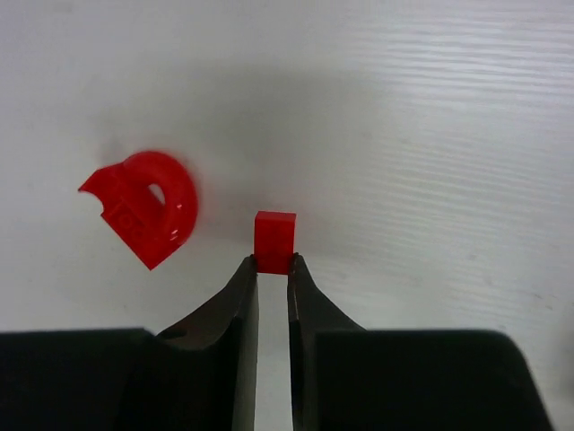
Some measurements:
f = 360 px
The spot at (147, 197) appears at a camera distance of 160 millimeters.
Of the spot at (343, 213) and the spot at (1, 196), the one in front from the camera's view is the spot at (343, 213).
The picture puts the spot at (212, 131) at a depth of 156 millimeters.
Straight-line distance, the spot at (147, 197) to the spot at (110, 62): 60 millimeters.
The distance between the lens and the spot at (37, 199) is 182 millimeters.
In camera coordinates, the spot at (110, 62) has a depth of 153 millimeters.
